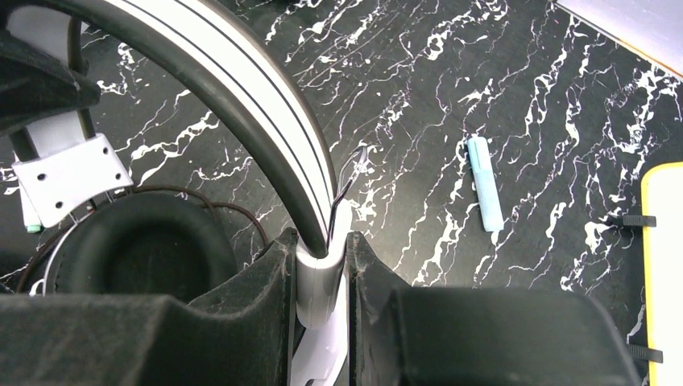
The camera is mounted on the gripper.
How far ahead of your fingertips is the blue pen seen at x=478, y=146, counting only the way the gripper faces? 24 cm.
gripper to the blue pen seen at x=478, y=146: go left or go right? Right.
